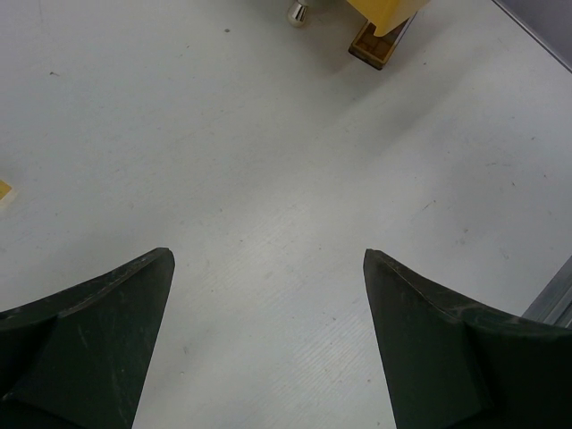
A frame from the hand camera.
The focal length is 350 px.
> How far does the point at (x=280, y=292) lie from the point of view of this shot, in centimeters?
Roughly 34.9 centimeters.
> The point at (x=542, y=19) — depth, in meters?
About 0.541 meters from the camera.
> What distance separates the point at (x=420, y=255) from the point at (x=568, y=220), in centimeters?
approx 21.2 centimeters
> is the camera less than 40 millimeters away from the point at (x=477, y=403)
No
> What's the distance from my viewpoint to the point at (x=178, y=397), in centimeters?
About 30.6 centimeters.
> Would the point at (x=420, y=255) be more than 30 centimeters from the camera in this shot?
Yes
